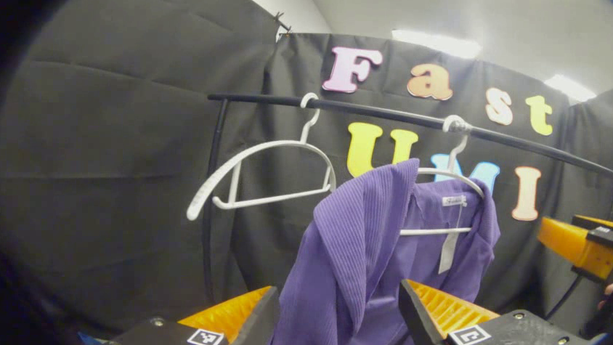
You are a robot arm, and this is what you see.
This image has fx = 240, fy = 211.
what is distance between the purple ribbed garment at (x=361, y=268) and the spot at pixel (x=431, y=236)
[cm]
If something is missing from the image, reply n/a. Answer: 16.4 cm.
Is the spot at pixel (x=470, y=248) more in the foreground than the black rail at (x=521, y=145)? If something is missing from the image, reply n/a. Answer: Nope.
